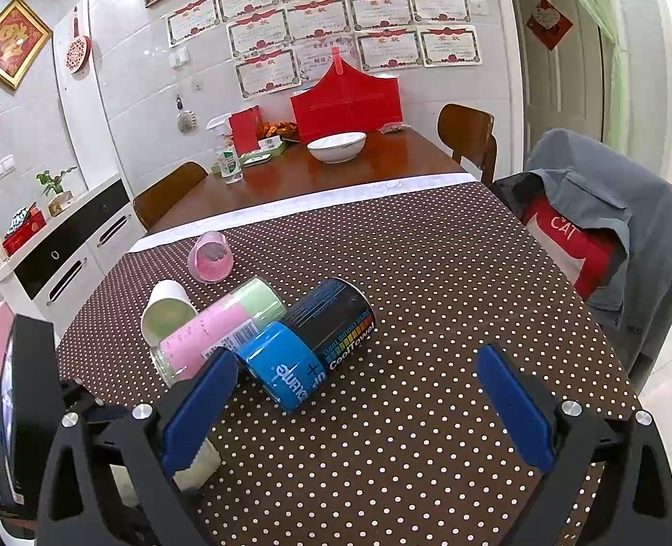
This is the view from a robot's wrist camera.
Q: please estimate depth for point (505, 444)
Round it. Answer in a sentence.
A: Point (505, 444) appears at a camera distance of 7 inches.
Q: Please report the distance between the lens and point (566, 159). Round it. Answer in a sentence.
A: Point (566, 159) lies at roughly 19 inches from the camera.
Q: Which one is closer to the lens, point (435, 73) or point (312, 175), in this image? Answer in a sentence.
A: Of point (435, 73) and point (312, 175), nearest the camera position is point (312, 175).
